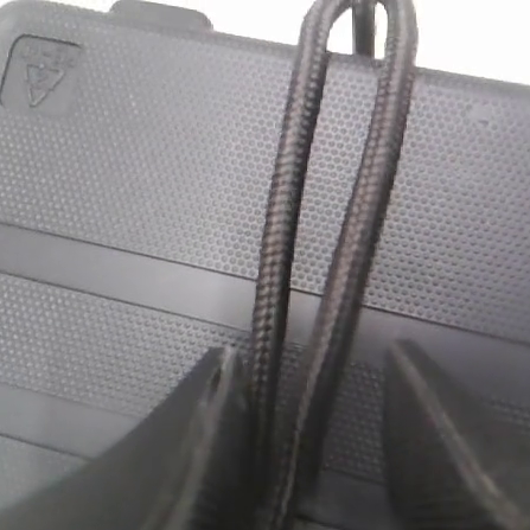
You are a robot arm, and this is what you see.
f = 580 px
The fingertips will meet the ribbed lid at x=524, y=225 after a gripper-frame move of 4.8 cm right, 3.1 cm up and 2.8 cm forward.
